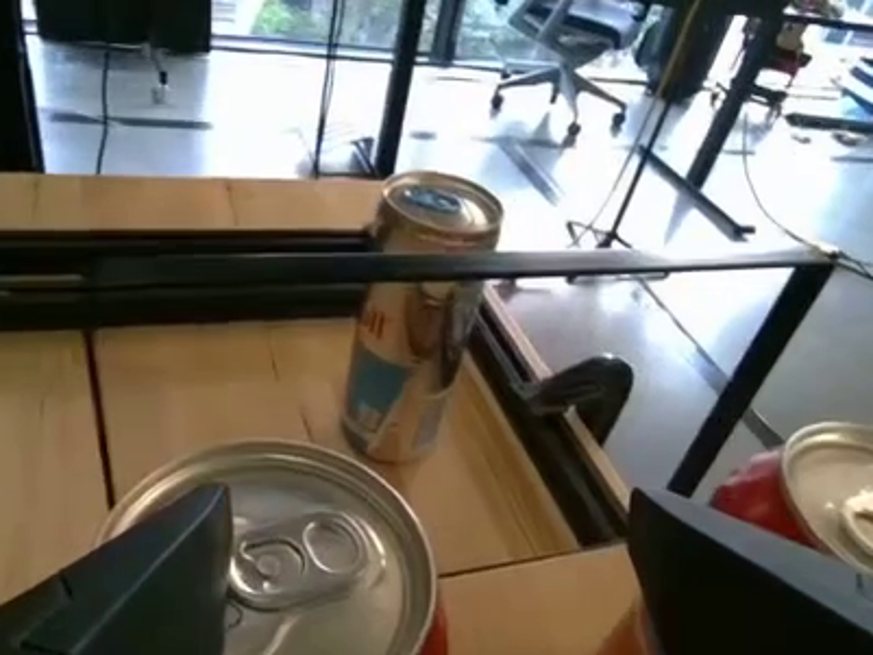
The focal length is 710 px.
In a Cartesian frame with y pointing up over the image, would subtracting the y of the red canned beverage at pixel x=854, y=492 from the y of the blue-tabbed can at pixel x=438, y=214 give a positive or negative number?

positive

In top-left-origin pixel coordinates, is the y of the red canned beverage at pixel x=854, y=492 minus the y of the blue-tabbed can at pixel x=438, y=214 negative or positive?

positive

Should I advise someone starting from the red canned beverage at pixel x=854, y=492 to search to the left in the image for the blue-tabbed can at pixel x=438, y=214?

yes

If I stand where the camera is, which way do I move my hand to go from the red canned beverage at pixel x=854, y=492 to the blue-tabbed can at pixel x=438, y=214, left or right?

left

